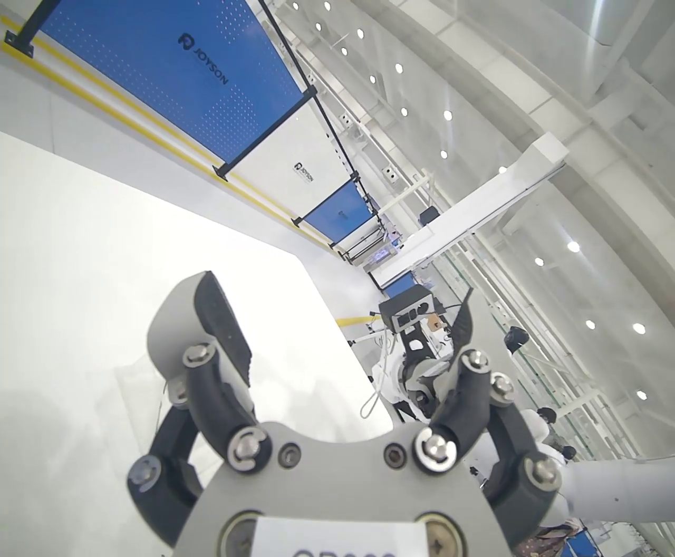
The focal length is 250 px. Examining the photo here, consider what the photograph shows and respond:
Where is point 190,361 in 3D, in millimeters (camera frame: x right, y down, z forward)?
(-45, 25, 73)

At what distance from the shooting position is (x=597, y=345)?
14.374ft

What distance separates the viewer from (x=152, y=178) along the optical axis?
1.429 metres

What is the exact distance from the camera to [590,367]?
4.466m

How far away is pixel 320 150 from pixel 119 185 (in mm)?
2626

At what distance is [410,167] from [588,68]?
3375 millimetres

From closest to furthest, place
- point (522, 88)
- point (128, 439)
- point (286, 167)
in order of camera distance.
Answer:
point (128, 439) < point (286, 167) < point (522, 88)

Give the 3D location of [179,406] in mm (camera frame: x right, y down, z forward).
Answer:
(-51, 40, 75)

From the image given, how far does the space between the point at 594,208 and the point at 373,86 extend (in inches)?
190.88

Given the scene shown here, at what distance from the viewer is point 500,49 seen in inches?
140.78

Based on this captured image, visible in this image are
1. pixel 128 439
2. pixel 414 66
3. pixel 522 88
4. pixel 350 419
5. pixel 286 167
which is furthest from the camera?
pixel 414 66

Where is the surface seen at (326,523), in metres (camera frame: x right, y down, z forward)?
(-0.003, 0.047, 0.045)

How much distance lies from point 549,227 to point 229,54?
515.6 centimetres

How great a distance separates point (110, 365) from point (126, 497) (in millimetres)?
108

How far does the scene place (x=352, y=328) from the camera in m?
2.890

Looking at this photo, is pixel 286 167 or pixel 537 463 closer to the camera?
pixel 537 463

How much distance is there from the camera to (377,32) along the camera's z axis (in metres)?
4.709

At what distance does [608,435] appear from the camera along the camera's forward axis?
4262 millimetres

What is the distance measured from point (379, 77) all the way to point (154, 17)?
5.281 m

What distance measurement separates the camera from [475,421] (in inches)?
2.60

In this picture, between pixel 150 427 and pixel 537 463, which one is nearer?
pixel 537 463

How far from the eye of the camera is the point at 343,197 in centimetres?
355.2

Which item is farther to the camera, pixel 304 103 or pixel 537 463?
pixel 304 103
